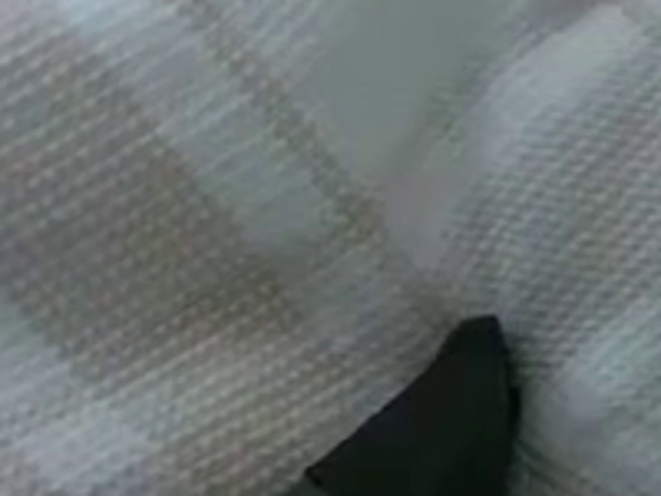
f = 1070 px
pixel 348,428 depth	0.113 m.
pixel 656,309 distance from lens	0.113 m.
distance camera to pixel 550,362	0.114 m.
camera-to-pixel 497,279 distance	0.117 m.
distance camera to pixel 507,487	0.100 m.
